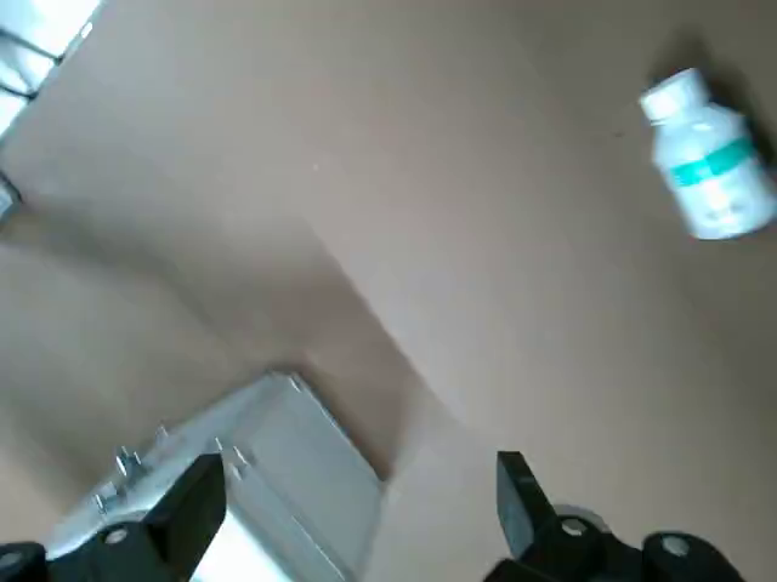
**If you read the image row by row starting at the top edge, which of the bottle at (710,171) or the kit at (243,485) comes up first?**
the bottle

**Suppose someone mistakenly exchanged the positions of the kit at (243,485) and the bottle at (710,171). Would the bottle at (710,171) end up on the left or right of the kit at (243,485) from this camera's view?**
left

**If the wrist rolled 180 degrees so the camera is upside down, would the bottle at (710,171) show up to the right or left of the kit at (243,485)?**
left

